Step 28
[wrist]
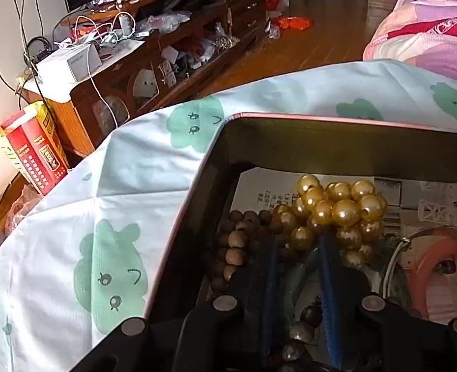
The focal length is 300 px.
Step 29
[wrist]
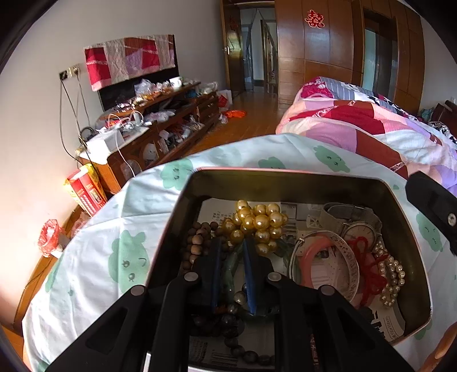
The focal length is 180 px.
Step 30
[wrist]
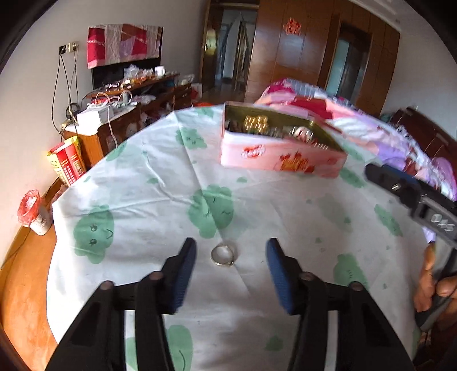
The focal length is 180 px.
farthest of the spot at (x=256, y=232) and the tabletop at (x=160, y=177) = tabletop at (x=160, y=177)
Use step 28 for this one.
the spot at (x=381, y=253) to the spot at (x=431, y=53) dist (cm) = 45
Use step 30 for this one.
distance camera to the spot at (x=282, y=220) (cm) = 18
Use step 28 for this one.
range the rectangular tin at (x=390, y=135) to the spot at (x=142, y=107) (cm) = 117
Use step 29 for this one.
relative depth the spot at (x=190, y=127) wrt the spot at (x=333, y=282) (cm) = 138
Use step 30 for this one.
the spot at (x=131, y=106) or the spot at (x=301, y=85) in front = spot at (x=131, y=106)
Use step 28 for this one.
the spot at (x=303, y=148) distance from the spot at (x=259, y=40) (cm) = 190
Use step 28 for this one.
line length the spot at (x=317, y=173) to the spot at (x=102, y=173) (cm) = 14
